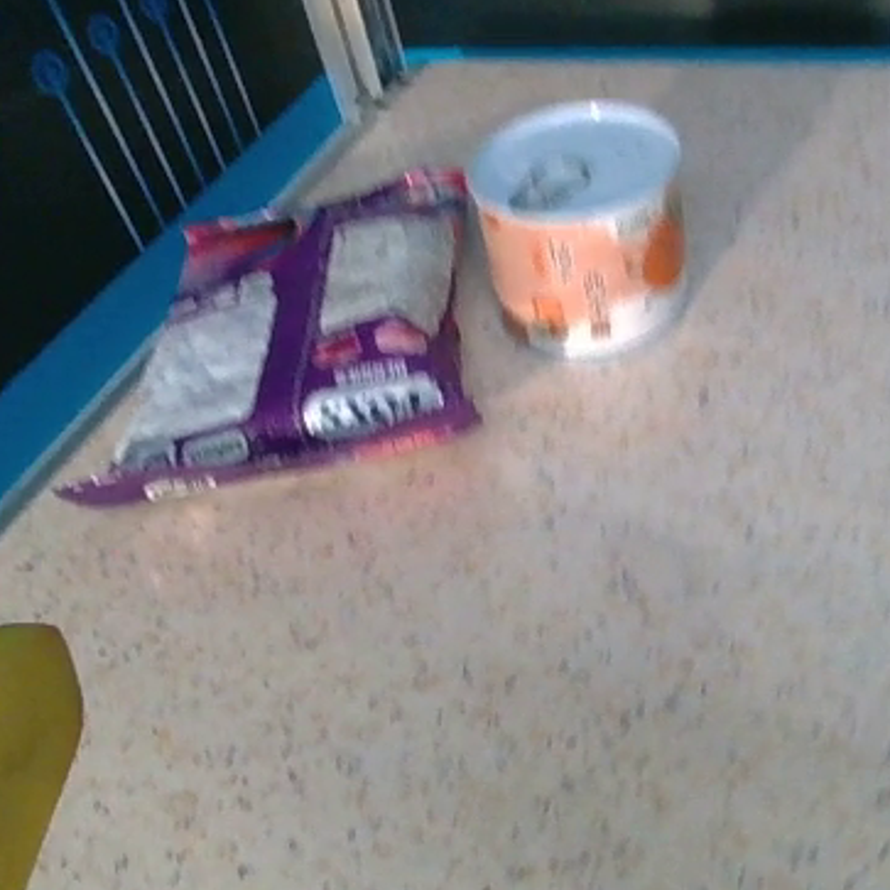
The object referred to as the tin at (572, 185) is roughly 0.096 meters long.
A gripper closing on the tin at (572, 185) needs an opening of about 0.068 meters.
